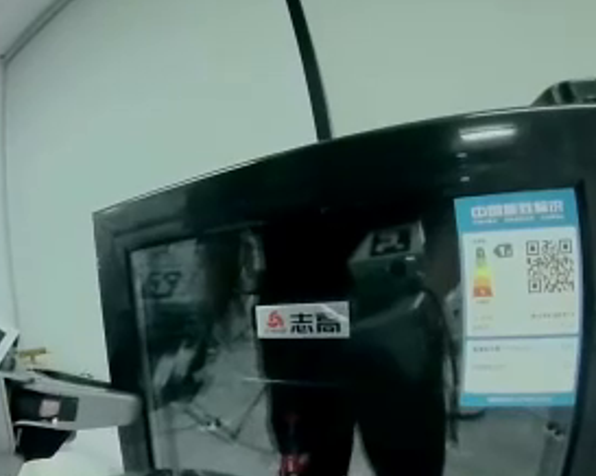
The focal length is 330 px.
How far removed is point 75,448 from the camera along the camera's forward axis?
835mm

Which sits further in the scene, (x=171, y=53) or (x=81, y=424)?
(x=171, y=53)

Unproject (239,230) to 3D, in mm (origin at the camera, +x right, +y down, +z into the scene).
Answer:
(-36, -5, 208)

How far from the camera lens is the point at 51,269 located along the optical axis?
1.240 m

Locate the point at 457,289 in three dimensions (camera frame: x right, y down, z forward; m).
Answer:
(0.081, 0.023, 0.170)

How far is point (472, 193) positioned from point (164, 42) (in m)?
1.289

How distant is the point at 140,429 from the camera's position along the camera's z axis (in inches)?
9.08

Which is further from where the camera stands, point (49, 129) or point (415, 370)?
point (49, 129)

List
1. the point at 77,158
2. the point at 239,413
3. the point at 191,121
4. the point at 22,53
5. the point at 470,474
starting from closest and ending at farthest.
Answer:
the point at 470,474, the point at 239,413, the point at 191,121, the point at 77,158, the point at 22,53

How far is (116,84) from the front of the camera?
1153 millimetres

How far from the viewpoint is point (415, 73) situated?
904 mm

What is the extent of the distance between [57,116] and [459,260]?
1.692m

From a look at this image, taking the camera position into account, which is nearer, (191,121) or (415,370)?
(415,370)

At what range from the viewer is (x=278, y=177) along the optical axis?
0.201 metres

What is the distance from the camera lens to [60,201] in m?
1.231

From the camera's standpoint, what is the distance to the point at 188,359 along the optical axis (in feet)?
0.712

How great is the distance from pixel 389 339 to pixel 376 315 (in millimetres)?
15

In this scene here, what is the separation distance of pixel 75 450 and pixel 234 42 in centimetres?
153.1

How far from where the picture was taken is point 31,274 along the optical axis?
1287mm

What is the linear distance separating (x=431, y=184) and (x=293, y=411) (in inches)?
5.95

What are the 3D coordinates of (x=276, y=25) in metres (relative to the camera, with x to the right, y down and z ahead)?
(-0.032, -0.669, 1.000)

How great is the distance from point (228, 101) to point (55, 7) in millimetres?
1270

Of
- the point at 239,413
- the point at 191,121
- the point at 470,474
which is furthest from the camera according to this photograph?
the point at 191,121
